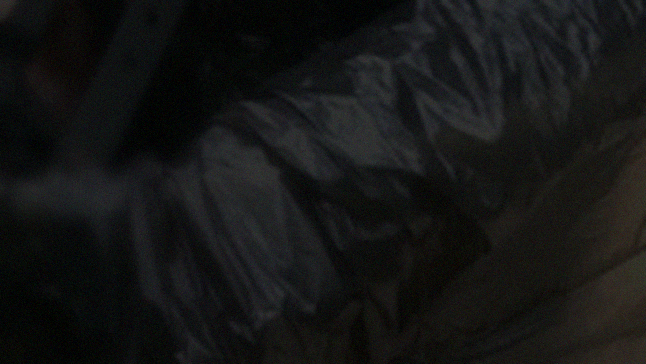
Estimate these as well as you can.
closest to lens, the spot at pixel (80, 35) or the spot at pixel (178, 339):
The spot at pixel (178, 339)
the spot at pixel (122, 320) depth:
5.7 inches
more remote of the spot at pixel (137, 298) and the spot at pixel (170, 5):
The spot at pixel (170, 5)
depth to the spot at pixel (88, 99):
6.3 inches
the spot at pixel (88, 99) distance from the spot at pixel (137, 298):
1.7 inches
